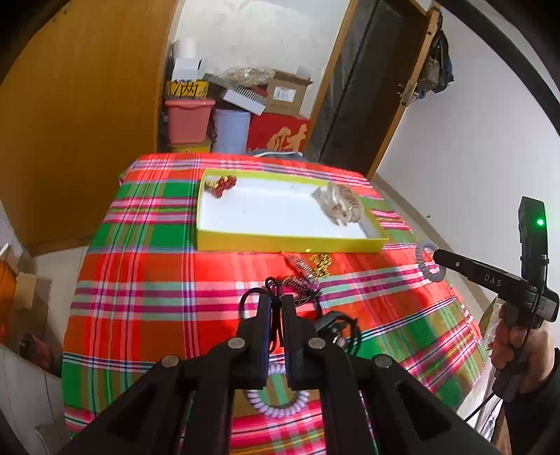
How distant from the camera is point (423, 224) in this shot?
1612 mm

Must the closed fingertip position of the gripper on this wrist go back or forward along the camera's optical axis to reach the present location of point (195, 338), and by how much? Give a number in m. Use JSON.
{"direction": "forward", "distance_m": 0.042}

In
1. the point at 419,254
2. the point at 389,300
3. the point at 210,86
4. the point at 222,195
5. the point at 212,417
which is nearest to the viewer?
the point at 212,417

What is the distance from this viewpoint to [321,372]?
64 mm

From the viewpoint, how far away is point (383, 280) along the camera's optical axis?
28.8 cm

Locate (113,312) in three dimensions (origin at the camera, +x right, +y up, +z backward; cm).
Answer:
(-16.2, -6.7, -15.9)

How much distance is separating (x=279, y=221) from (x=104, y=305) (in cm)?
25.7

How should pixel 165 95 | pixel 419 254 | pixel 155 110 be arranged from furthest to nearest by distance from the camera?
pixel 165 95 > pixel 155 110 > pixel 419 254

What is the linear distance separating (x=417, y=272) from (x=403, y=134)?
6.346ft

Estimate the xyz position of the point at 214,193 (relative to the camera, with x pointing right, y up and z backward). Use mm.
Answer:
(-102, 81, -327)

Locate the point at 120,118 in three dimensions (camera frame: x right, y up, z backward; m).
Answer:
(-0.487, 0.391, -0.444)

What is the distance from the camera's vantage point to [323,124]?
5.496ft

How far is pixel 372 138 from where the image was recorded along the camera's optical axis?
5.816 ft

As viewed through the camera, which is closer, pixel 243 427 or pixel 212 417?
pixel 212 417

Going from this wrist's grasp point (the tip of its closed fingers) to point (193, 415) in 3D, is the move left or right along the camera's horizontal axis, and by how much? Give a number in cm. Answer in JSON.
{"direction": "left", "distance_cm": 2.2}

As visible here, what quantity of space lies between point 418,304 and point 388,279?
0.221ft

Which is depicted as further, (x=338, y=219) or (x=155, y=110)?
(x=155, y=110)

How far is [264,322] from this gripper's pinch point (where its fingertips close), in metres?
0.04

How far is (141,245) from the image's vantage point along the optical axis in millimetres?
223

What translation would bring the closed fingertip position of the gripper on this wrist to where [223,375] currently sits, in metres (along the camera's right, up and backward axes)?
(-0.017, -0.006, 0.073)

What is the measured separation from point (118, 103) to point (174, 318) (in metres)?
0.67

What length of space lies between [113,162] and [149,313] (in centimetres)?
66.0

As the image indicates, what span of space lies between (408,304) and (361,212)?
0.17 meters

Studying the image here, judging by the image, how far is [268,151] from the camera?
104.3 cm

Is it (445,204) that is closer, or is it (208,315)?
(208,315)

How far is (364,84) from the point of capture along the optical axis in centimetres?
145.0

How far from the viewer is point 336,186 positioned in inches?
13.81
